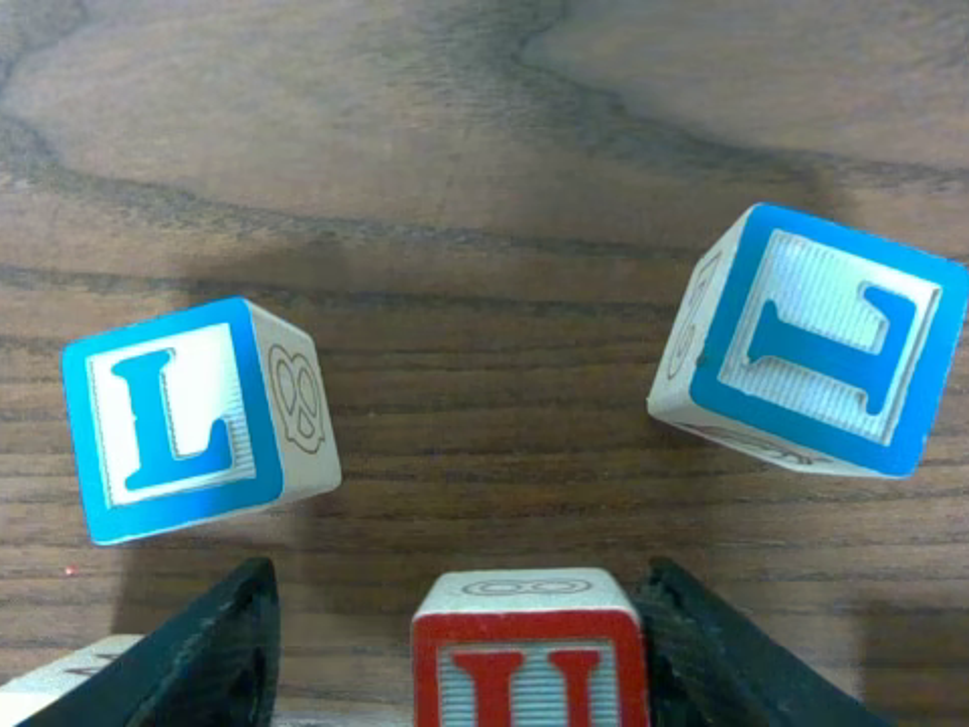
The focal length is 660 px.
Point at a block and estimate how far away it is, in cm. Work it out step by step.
Location: (200, 431)
Opposite edges: (76, 444), (322, 385)
Span in the image = sqrt((322 - 76)^2 + (444 - 385)^2) = 253 px
Physical span: about 3.8 cm
Depth = focal length * physical span / span in the image = 660 * 3.8 / 253 = 9.9 cm
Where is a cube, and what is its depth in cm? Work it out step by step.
Location: (523, 635)
Opposite edges: (412, 647), (642, 647)
Span in the image = 642 - 412 = 230 px
Physical span: about 2.9 cm
Depth = focal length * physical span / span in the image = 660 * 2.9 / 230 = 8.3 cm
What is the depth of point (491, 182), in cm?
12.5
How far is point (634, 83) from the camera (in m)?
0.12
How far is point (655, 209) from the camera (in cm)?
12.1
